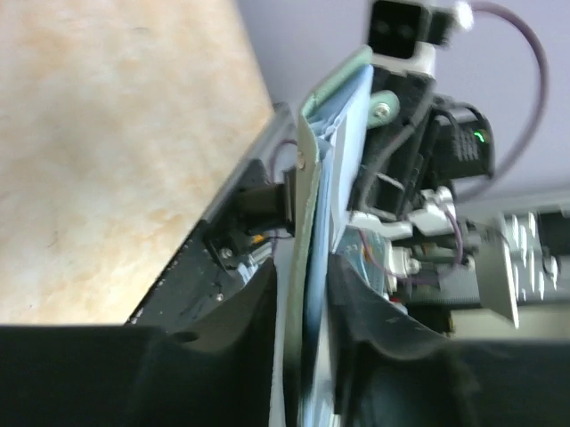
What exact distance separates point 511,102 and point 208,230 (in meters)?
0.569

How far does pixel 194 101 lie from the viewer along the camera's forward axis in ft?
1.542

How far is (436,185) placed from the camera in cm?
35.1

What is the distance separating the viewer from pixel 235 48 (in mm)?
587

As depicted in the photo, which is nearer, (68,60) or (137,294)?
(68,60)

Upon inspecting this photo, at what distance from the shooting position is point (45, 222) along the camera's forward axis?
0.915 ft

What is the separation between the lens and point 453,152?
0.325 m

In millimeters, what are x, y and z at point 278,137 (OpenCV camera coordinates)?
(-11, -138, 700)

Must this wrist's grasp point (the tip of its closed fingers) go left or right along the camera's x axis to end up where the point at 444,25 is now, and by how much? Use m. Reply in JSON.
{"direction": "right", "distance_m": 0.104}

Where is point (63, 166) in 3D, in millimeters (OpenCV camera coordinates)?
(-166, -35, 297)

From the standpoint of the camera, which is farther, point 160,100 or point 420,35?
point 160,100

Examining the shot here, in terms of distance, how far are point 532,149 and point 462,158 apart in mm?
487

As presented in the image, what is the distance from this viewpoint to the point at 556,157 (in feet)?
2.256

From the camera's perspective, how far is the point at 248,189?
1.736 feet

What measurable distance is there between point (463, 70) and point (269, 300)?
67.7 cm

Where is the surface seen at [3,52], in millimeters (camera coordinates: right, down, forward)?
(-188, -108, 266)

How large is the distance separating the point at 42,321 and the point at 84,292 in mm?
37

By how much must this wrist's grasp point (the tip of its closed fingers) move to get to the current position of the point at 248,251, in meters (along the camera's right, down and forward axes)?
(-0.057, 0.031, 0.365)

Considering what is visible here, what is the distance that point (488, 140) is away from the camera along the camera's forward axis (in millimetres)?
316

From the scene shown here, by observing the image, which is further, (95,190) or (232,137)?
(232,137)

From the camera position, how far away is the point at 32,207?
10.68 inches

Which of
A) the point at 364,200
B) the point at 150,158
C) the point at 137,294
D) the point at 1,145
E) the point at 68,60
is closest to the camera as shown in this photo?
the point at 364,200

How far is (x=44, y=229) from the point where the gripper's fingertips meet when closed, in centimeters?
21.9

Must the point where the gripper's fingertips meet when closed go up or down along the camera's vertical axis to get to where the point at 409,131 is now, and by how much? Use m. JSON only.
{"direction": "up", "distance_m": 0.072}

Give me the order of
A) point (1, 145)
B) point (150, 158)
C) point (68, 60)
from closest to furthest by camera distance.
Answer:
point (1, 145)
point (68, 60)
point (150, 158)

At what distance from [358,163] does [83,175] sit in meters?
0.226
